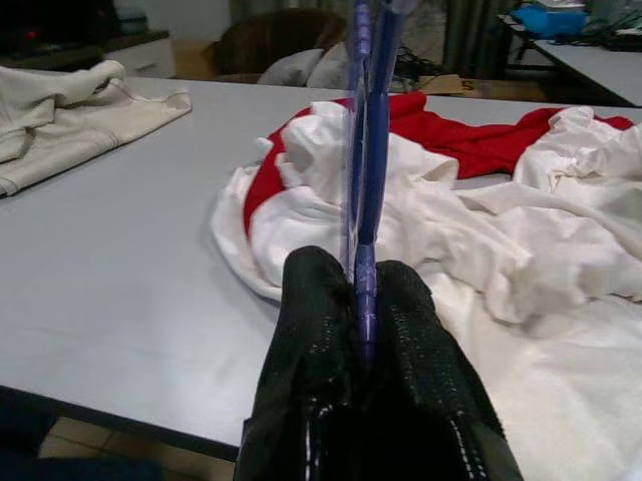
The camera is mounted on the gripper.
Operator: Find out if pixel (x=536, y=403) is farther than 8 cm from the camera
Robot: yes
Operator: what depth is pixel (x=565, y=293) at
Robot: 23.4 cm
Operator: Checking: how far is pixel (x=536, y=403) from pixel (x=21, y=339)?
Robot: 30.4 cm
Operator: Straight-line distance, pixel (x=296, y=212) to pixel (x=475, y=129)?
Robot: 30.6 cm
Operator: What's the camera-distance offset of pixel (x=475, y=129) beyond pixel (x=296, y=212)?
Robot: 19.1 cm
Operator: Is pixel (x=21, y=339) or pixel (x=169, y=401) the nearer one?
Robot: pixel (x=169, y=401)
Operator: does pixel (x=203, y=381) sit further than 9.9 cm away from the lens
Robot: yes
